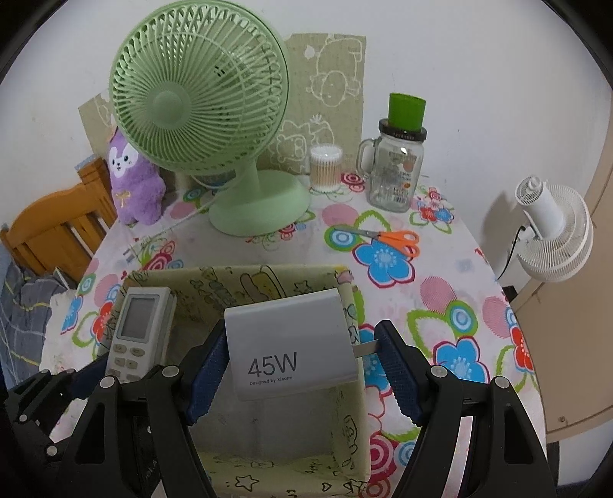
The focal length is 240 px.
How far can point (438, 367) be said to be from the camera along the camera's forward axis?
7.0 centimetres

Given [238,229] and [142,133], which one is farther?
[238,229]

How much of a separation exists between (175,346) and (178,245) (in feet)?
0.613

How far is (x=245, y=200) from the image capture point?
0.357m

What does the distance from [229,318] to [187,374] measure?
3.7cm

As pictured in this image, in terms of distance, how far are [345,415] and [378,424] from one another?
0.301ft

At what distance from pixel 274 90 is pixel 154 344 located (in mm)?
225

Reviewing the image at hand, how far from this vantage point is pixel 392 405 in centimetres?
18.1

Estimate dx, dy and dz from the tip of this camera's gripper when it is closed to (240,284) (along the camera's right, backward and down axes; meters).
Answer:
(-0.051, -0.049, -0.019)

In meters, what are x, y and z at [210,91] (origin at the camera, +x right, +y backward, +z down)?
(-0.080, -0.149, -0.144)

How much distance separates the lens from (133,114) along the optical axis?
16.2 cm

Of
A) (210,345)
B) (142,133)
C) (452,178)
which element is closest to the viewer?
(210,345)

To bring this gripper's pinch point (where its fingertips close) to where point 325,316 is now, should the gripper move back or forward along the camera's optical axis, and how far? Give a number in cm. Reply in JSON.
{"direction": "back", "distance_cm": 2.6}

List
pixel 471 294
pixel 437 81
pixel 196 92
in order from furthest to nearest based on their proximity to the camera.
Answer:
pixel 437 81 → pixel 471 294 → pixel 196 92

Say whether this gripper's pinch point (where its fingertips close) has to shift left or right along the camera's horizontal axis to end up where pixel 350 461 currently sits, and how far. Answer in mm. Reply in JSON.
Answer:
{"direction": "right", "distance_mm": 24}

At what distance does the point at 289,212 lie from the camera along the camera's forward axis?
0.352 metres

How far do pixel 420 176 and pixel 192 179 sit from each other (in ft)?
1.602

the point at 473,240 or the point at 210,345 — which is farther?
the point at 473,240

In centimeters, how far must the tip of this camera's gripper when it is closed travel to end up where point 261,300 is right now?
7.1

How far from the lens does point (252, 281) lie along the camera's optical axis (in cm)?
17.5

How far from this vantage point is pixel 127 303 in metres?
0.149

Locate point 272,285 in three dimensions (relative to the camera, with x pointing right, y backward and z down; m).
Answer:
(-0.025, -0.178, 0.017)

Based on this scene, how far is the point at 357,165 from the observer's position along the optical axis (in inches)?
17.29

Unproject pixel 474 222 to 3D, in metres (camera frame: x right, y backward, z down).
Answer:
(0.514, -0.574, -0.121)

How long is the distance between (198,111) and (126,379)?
8.73 inches

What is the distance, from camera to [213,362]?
8.4cm

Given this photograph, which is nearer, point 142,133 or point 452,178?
point 142,133
